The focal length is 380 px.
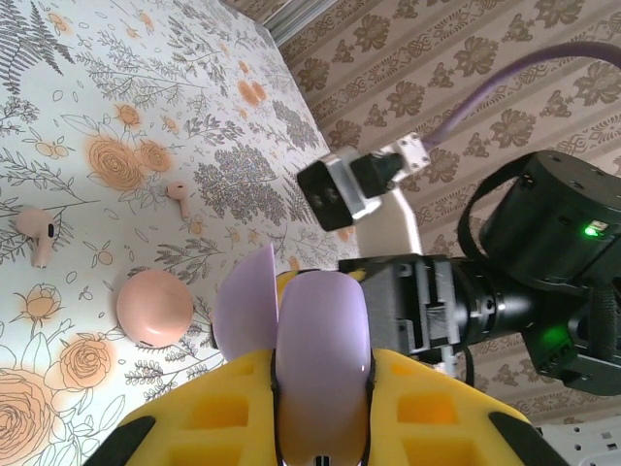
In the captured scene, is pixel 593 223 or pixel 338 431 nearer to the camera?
pixel 338 431

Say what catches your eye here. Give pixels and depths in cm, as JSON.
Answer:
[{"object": "charging case", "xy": [320, 355], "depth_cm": 7.3}, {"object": "pink rounded pebble", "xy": [155, 308], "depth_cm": 23.0}]

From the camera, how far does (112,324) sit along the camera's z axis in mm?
224

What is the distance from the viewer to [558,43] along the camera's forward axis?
1.978ft

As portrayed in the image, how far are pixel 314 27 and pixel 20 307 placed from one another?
732mm

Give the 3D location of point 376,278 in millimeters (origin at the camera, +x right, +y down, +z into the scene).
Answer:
(26, 18, 154)

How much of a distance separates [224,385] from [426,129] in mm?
706

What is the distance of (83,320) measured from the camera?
21.1cm

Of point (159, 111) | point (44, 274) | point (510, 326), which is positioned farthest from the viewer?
point (159, 111)

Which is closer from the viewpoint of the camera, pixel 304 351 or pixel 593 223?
pixel 304 351

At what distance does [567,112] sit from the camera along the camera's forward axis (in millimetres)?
615

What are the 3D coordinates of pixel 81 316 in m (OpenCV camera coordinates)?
(-0.131, 0.046, 0.211)

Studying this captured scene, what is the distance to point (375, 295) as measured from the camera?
0.501ft

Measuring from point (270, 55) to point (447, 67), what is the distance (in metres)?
0.32

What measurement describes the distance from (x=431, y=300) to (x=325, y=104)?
0.66m

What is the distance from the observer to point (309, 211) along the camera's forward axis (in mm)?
520

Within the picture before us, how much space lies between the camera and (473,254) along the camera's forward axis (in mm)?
240

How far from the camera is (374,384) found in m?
0.07
